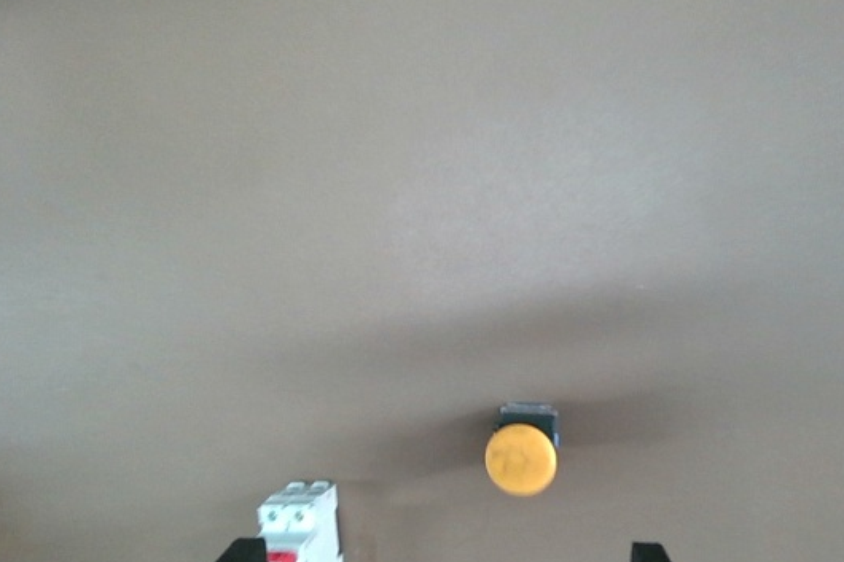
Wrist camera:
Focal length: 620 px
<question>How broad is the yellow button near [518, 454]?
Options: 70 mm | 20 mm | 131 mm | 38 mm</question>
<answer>38 mm</answer>
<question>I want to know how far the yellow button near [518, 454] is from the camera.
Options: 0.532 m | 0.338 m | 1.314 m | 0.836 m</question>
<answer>0.338 m</answer>
